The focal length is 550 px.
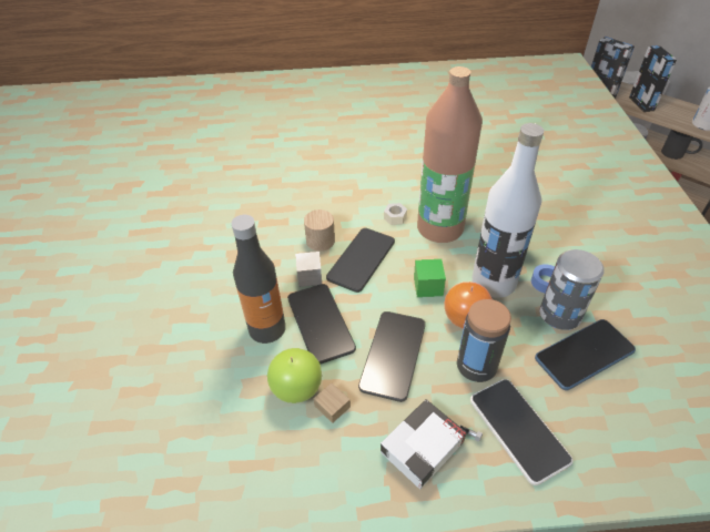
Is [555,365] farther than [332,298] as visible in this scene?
No

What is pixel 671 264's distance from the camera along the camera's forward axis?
3.154 feet

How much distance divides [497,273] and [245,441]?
45.6cm

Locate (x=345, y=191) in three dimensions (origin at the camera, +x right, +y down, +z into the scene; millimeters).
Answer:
(-19, -151, 1113)

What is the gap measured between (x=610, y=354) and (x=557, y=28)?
0.969 meters

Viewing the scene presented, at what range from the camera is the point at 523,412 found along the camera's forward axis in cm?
76.8

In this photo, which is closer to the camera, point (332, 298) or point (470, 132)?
point (470, 132)

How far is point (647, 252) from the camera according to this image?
3.223 feet

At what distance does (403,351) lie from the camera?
0.840 m

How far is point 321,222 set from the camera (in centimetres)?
97.3

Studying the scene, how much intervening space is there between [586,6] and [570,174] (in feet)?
1.812

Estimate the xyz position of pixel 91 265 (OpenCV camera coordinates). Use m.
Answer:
(-0.471, -0.001, 0.988)

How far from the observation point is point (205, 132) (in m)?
1.265

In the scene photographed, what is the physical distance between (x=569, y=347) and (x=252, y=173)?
27.76 inches

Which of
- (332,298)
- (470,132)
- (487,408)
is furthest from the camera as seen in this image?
(332,298)

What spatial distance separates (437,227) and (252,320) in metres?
0.371

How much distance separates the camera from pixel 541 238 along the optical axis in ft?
3.314

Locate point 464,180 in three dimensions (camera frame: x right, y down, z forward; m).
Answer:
(0.180, -0.142, 0.909)

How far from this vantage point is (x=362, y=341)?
86.4 cm

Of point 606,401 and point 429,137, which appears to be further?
point 429,137

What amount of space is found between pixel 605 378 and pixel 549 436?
14.0 cm

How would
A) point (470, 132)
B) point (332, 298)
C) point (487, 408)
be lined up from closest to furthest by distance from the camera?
1. point (487, 408)
2. point (470, 132)
3. point (332, 298)

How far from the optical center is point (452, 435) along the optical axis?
2.382ft
